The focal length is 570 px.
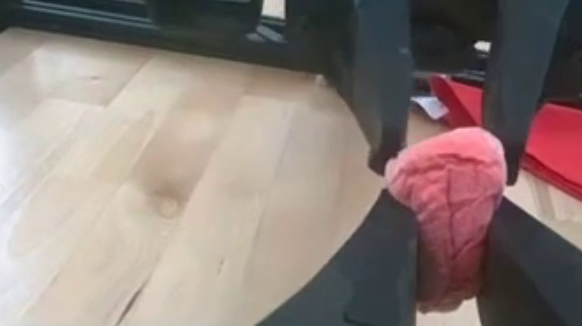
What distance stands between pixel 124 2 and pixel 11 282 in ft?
1.095

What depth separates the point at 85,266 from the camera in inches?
13.17

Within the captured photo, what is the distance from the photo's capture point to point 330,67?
0.549ft

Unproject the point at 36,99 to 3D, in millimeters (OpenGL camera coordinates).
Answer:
(-192, 50, -467)

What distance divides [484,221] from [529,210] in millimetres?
338

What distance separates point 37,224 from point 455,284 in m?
0.316

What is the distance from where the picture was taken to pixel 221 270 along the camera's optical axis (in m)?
0.337

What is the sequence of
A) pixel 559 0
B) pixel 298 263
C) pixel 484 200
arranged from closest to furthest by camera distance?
pixel 484 200 → pixel 559 0 → pixel 298 263

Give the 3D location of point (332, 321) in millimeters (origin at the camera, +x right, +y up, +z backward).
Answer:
(5, -17, -62)

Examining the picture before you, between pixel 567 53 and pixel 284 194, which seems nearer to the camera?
pixel 567 53

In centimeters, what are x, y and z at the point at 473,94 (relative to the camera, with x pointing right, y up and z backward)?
(15.8, 6.0, -47.7)

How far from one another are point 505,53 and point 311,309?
0.082 metres

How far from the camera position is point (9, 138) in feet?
1.395

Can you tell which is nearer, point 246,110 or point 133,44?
point 246,110

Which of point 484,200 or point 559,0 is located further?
point 559,0

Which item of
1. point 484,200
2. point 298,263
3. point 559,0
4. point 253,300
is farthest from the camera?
point 298,263

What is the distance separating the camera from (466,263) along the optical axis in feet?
0.304

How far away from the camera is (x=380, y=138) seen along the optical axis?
0.400ft

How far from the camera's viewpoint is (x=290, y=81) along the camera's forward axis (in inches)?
20.54

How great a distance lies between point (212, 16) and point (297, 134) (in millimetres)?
262

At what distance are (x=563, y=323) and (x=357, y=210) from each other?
32.9cm

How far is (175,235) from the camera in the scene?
357 mm

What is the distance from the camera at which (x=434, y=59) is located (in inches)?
7.47
